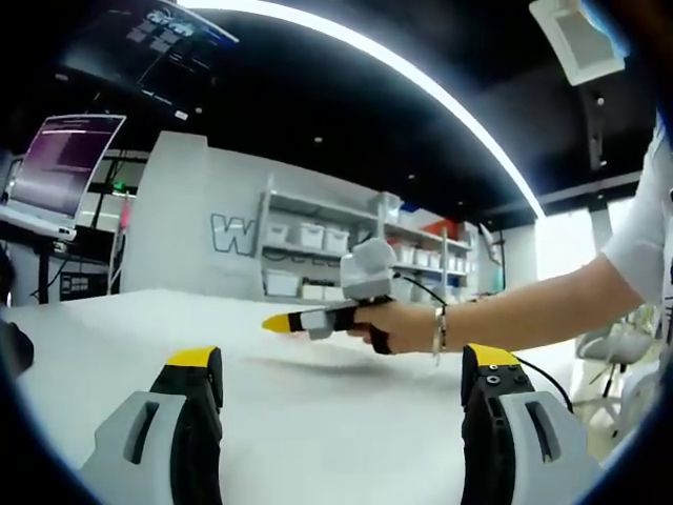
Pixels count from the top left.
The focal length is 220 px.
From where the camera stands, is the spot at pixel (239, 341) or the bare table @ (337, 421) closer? the bare table @ (337, 421)
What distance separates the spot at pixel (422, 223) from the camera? 4.4 m
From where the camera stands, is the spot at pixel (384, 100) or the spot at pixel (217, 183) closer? the spot at pixel (384, 100)
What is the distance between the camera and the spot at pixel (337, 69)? 1.6 m
